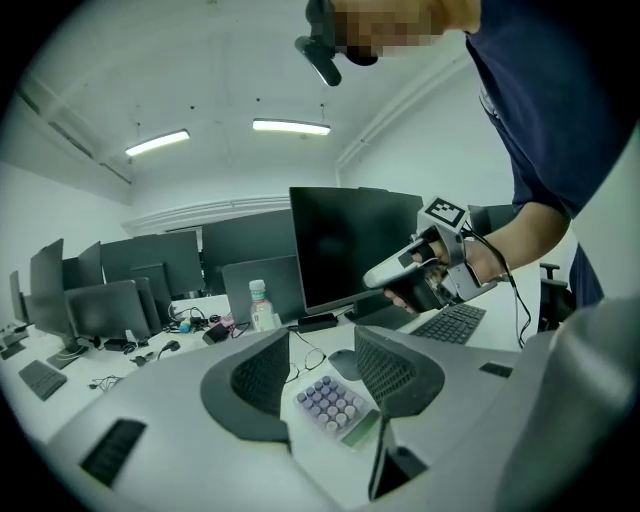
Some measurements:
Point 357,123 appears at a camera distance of 7.8 ft.
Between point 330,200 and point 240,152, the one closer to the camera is point 330,200.
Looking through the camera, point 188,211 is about 7.6 ft away.
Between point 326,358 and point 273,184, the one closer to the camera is point 326,358.
